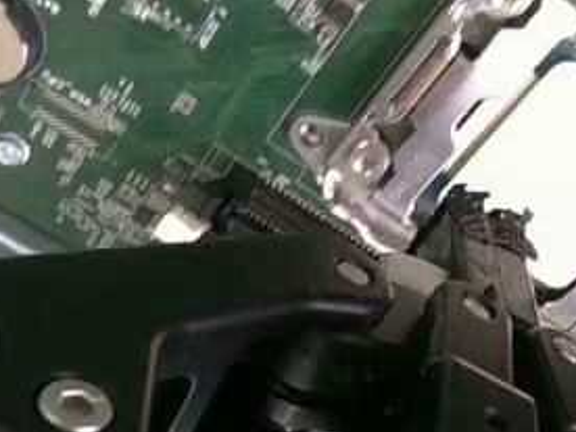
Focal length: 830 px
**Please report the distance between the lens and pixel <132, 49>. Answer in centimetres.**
18.4 centimetres.

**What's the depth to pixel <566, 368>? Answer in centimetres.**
11.4 centimetres.

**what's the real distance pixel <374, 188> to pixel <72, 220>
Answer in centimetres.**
7.6 centimetres.

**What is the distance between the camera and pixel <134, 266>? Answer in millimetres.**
94 millimetres.

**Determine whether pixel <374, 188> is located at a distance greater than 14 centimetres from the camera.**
Yes.

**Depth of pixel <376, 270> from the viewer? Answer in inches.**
4.5 inches.

